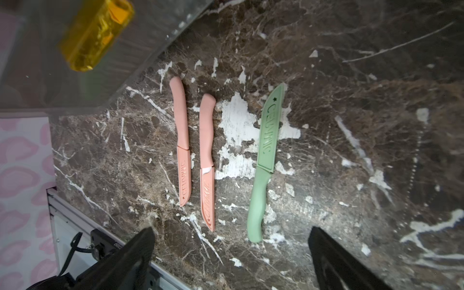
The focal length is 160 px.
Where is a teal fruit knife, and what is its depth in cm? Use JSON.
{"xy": [273, 106], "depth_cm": 16.9}
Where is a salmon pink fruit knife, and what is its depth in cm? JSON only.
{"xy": [176, 86], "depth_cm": 20.7}
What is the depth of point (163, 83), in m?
0.228
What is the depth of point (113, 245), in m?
0.337
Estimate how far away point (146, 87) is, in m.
0.243
